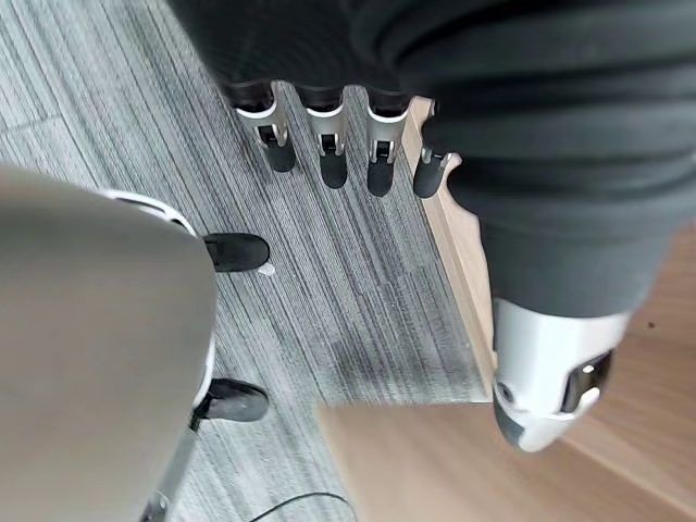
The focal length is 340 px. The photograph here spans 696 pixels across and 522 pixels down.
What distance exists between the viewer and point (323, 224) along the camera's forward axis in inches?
24.82

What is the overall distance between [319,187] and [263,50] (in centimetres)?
56.8

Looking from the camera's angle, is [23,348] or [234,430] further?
[234,430]

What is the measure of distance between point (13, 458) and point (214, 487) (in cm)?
63.5

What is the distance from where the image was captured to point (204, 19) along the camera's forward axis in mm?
64

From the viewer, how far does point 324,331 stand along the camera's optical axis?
25.60 inches

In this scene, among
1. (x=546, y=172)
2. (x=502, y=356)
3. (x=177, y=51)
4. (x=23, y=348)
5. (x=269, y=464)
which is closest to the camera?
(x=546, y=172)

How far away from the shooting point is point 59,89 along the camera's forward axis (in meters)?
0.509

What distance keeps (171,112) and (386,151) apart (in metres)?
0.534

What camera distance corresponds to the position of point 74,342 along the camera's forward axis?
13.1cm

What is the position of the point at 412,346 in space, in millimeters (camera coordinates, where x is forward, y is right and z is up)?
(706, 120, -138)

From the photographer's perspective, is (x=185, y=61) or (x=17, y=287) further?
(x=185, y=61)

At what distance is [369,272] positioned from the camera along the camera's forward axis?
664 millimetres

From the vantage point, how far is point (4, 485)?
10.1cm

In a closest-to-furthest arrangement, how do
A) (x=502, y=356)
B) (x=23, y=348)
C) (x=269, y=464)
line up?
(x=502, y=356) < (x=23, y=348) < (x=269, y=464)

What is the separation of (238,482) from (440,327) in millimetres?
492

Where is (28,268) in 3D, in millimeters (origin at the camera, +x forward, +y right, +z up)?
(119, -113, 4)

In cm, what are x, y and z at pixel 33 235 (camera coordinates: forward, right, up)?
(12.4, -11.7, 1.6)

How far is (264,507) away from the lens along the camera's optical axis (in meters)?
0.656

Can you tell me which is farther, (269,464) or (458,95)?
(269,464)

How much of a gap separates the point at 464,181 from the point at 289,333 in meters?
0.598

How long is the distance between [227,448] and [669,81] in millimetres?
727

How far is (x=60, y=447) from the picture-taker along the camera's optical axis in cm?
12.0
